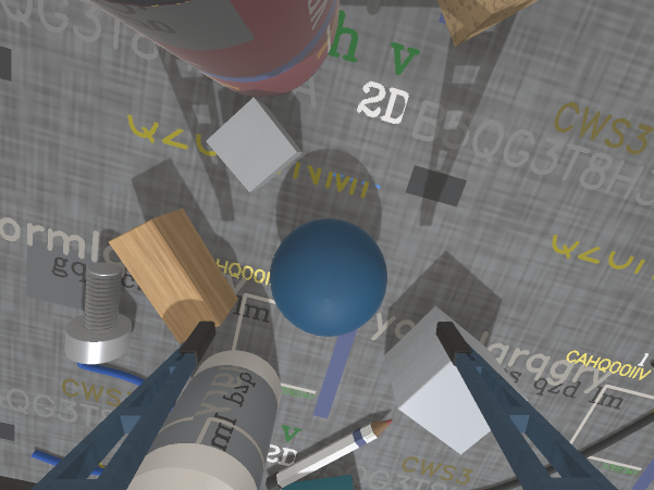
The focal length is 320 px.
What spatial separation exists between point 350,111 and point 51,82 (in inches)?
5.89

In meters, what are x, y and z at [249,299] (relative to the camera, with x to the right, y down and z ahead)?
(-0.046, 0.033, 0.193)

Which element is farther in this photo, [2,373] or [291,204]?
[2,373]

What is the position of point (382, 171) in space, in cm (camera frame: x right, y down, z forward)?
(2.9, -3.9, 17.2)

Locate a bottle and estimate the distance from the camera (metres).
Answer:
(211,441), 0.139 metres

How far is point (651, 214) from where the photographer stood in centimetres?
17.5

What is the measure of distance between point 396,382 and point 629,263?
0.490 ft

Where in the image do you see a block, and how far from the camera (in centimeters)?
(175, 273), 15.4 centimeters

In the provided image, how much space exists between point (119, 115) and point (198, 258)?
0.271 ft

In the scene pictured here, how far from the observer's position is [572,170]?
17.0 centimetres

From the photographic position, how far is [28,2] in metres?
0.155

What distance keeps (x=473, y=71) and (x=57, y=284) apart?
0.846 ft

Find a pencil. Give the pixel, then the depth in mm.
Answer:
(325, 455), 213 mm

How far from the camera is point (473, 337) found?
19.7 centimetres

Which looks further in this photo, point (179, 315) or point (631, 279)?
point (631, 279)

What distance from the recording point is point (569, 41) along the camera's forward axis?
155mm

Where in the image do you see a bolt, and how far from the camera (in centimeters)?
(99, 319), 17.5 centimeters

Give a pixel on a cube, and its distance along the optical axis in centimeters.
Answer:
(437, 384), 15.4 centimeters

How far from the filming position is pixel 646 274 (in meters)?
0.184

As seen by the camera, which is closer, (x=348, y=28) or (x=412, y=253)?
(x=348, y=28)

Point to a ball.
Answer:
[328,277]

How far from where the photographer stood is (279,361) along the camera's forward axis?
8.05 inches

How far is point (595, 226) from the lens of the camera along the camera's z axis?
17.8cm
